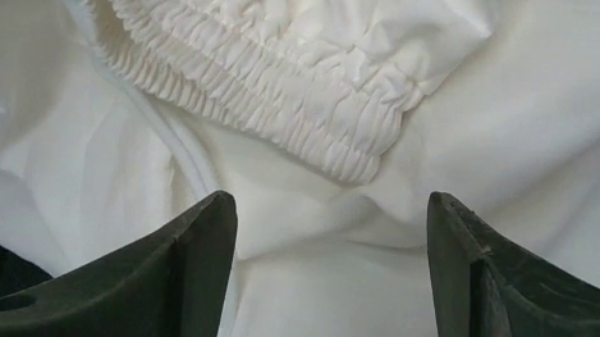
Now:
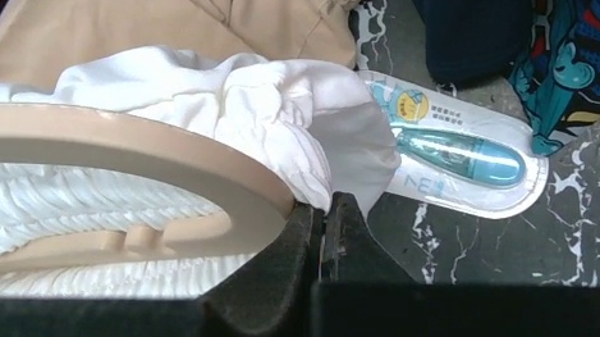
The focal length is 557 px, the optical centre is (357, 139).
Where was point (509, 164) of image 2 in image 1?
out of view
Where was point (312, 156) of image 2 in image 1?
moved
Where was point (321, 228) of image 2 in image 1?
on the gripper
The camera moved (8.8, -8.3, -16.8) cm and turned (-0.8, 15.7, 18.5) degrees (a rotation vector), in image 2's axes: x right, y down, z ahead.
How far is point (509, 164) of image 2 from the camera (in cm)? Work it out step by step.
In image 1: out of view, so can't triangulate
Depth by eye ≈ 36.2 cm
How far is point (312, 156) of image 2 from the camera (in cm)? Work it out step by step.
In image 1: it moved, so can't triangulate
Depth by eye ≈ 14.3 cm
